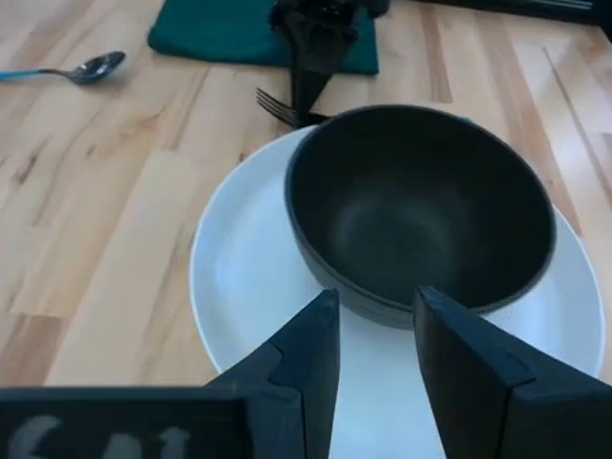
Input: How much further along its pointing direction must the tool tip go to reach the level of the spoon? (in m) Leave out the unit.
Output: 0.294
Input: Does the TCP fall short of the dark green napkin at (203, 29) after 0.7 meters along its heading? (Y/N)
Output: N
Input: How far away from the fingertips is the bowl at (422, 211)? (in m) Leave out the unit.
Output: 0.192
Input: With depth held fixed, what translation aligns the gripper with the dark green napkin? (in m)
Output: 0.149 to the left, 0.108 up
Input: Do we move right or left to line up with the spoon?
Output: left
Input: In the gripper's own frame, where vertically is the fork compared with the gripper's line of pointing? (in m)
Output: 0.031 up
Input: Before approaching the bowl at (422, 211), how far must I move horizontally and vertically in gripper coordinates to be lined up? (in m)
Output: 0.050 to the right, 0.029 down
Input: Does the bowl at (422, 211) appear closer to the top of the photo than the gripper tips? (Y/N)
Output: Y
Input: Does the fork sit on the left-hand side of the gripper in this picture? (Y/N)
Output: Y
